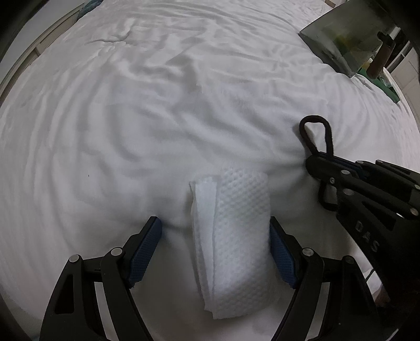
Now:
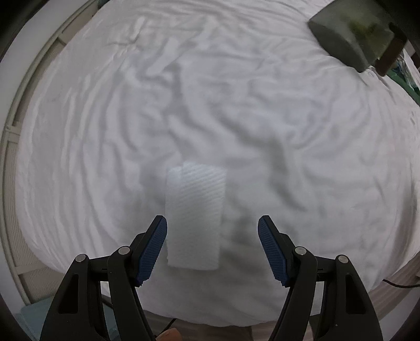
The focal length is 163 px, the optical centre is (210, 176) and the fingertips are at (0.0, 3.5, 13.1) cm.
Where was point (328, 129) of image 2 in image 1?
[344, 129]
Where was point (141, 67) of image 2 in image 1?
[136, 59]
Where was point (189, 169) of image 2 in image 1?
[229, 177]
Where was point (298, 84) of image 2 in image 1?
[312, 87]
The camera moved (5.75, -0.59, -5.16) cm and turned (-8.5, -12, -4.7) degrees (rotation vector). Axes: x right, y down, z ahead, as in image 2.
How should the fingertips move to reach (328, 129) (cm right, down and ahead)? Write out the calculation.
Same point in image 1: (344, 129)
Lens distortion: too large to triangulate
Estimated depth ~ 14.9 cm
Right of the camera ~ 14.0 cm
Down from the camera ~ -5.6 cm
From the fingertips = (right, down, depth) - fingertips = (14.0, -5.6, 14.9) - (0.0, 3.5, 13.1) = (14.0, -9.1, 1.8) cm
Would closing now pinch that exact spot? no
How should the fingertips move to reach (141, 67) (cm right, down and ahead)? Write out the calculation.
Same point in image 1: (136, 59)
Lens distortion: large, but it mostly cancels out here
Without the rotation = (136, 59) rotated by (8.5, 12, 4.7) degrees = (179, 23)
Parallax in y = 23 - 67 = -44 px
Pixels from centre = 23 - 176 = -153 px
Depth = (focal length * move down - pixels from centre * move ahead) / parallax = (163 * (-0.59) - (-153) * (-5.16)) / (-44) = (-96.17 - 789.48) / (-44) = -885.65 / (-44) = 20.1 cm
Right of the camera ~ -11.3 cm
Down from the camera ~ -17.7 cm
From the fingertips = (right, down, depth) - fingertips = (-11.3, -17.7, 20.1) - (0.0, 3.5, 13.1) = (-11.3, -21.2, 7.0) cm
Would closing now pinch that exact spot? no
